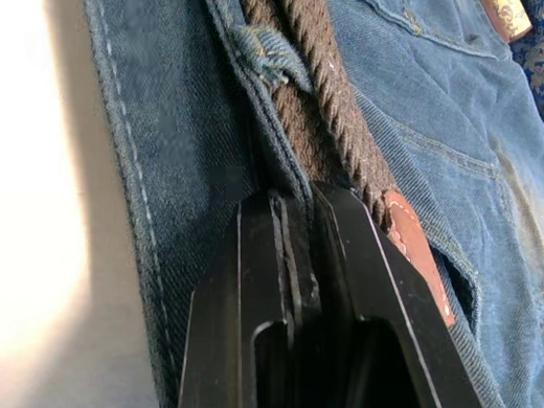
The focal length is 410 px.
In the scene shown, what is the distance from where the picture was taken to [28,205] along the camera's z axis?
78mm

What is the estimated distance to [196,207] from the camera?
9.1cm

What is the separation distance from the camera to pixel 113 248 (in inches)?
3.26

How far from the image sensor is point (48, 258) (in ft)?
0.252

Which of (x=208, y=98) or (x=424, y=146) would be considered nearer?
(x=208, y=98)

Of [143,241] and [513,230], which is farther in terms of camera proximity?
[513,230]

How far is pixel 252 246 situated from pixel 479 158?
0.228m

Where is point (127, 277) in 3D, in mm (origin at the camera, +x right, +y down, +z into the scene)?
(-30, 15, 82)

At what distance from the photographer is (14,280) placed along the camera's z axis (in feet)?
0.238

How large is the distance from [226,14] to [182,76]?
0.020 meters

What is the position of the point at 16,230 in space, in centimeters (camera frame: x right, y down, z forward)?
(-4.8, 0.5, 7.5)

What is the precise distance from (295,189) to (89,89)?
2.06 inches

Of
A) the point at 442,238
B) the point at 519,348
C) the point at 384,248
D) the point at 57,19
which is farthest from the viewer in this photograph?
the point at 519,348

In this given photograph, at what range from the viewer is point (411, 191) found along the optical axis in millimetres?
138

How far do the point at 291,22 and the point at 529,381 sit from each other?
20.0 cm

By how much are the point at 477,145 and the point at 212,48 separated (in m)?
0.206

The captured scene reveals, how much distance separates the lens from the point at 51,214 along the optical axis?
0.080 metres

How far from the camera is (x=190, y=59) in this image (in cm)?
10.4

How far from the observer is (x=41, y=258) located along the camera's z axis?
76 millimetres

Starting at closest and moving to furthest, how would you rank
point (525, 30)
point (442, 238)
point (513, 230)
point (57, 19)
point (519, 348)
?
point (57, 19)
point (442, 238)
point (519, 348)
point (513, 230)
point (525, 30)

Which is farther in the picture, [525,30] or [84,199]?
[525,30]

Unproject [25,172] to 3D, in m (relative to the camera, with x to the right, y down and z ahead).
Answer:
(-0.049, -0.006, 0.080)

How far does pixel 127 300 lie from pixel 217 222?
0.082ft
